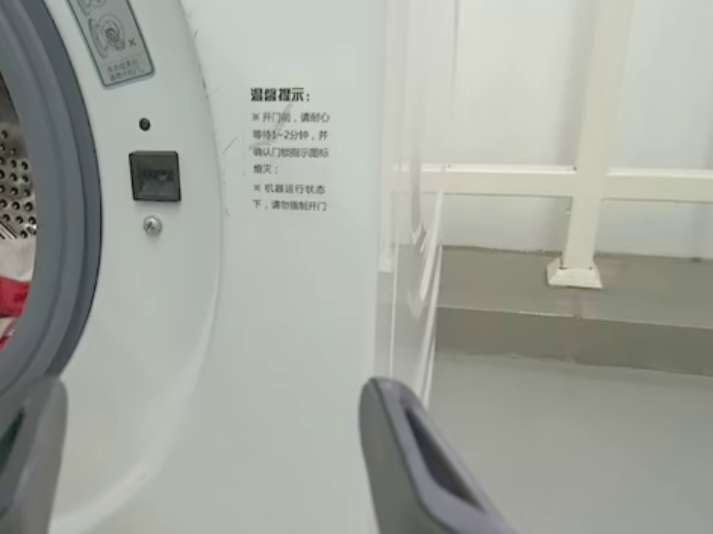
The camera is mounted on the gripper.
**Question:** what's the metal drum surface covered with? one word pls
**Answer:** holes

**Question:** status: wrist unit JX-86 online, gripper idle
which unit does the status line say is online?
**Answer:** wrist unit JX-86

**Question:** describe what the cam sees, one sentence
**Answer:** An open front-loading washing machine with some laundry inside, next to a white railing and a grey floor, with gripper fingers at the bottom of the view.

**Question:** Estimate depth: the white washing machine near (250, 6).
**Answer:** 25.2cm from the camera.

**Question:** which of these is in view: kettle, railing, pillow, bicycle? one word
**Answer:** railing

